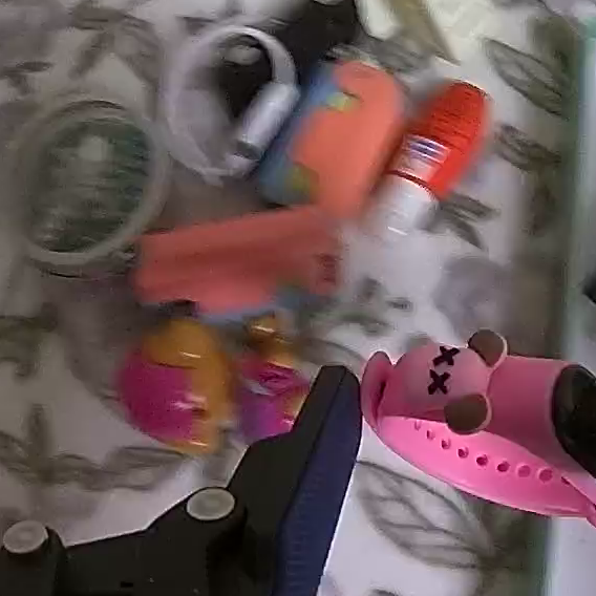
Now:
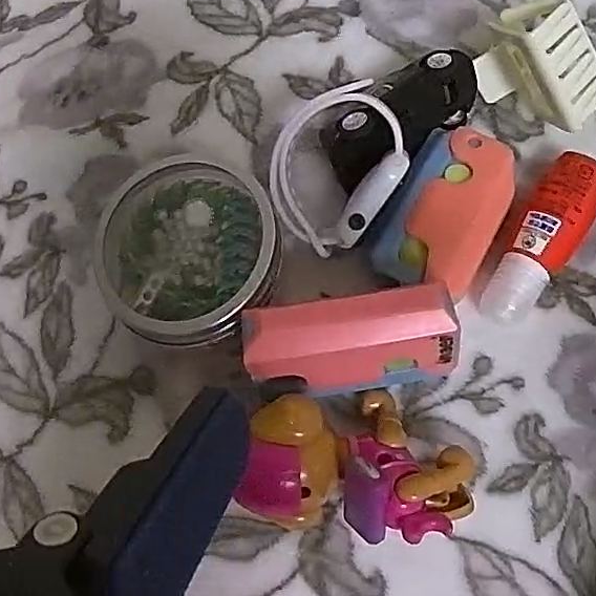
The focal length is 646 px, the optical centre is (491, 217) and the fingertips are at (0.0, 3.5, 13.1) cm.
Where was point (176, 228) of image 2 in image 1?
[73, 164]
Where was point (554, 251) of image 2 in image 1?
[438, 175]
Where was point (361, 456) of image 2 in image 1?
[250, 377]
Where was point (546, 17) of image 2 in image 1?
out of view
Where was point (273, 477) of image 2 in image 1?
[164, 399]
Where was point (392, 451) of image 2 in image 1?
[281, 371]
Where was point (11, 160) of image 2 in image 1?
out of view
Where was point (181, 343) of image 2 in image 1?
[77, 274]
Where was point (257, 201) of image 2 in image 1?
[151, 136]
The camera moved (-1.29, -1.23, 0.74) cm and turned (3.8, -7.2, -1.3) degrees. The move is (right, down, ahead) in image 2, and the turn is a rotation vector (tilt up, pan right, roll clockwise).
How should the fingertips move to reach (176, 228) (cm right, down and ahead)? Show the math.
In image 1: (73, 164)
Lens distortion: too large to triangulate
Depth ≈ 20.9 cm
Right of the camera ≈ -11.1 cm
Down from the camera ≈ 0.4 cm
Offset = (right, down, depth) - fingertips = (-11.1, 0.4, 20.9) - (0.0, 3.5, 13.1) = (-11.1, -3.1, 7.8) cm
Between the fingers? no
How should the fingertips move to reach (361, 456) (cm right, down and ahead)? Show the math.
In image 1: (250, 377)
Lens distortion: too large to triangulate
Depth ≈ 18.8 cm
Right of the camera ≈ -4.0 cm
Down from the camera ≈ 7.4 cm
Offset = (right, down, depth) - fingertips = (-4.0, 7.4, 18.8) - (0.0, 3.5, 13.1) = (-4.0, 3.9, 5.7) cm
Between the fingers? no
